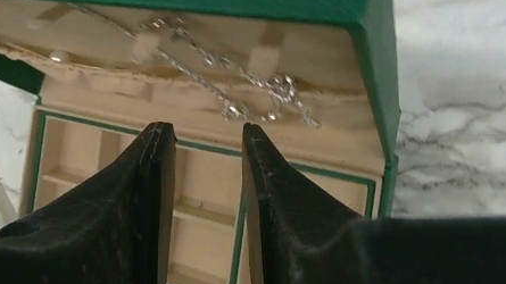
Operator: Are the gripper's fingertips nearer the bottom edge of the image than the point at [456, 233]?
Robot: No.
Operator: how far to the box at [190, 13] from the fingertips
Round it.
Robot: 5 centimetres.
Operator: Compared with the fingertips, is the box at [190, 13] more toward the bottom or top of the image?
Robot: Top.
